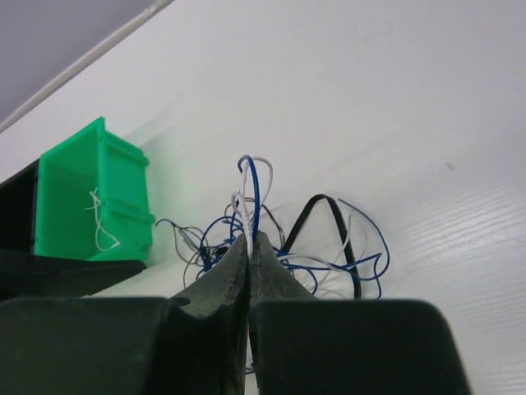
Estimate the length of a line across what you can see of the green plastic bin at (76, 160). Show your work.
Physical size ≈ 13.6 cm
Opposite edges: (38, 186), (146, 192)
Apparent size = √((146 − 38)² + (192 − 186)²) = 108 px
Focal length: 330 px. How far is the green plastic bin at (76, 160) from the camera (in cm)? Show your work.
Depth = focal length × physical size / apparent size = 330 × 13.6 / 108 = 41.6 cm
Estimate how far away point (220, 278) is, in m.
0.092
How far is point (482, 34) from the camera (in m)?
0.302
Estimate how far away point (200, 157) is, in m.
0.413
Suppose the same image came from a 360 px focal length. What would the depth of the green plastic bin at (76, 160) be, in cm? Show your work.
Depth = focal length × physical size / apparent size = 360 × 13.6 / 108 = 45.3 cm
